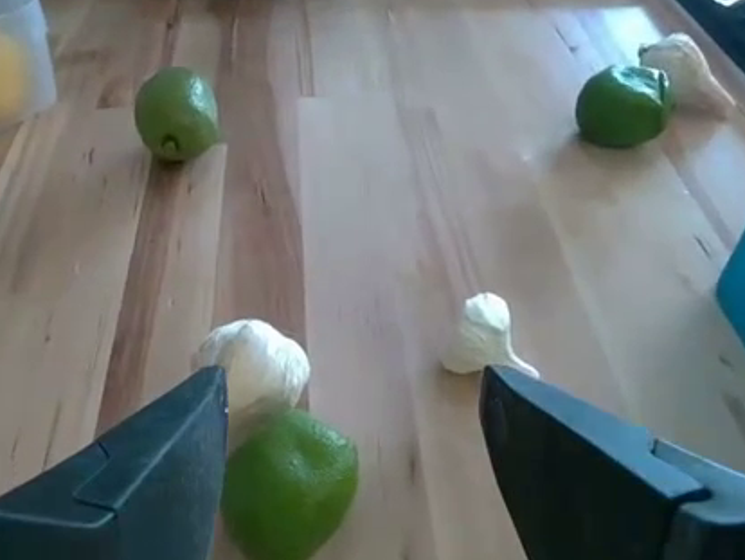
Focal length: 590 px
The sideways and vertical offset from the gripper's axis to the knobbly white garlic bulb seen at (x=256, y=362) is 3.1 centimeters to the left and 4.4 centimeters down.
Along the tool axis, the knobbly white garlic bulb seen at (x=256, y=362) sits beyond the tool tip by 9.5 centimeters.
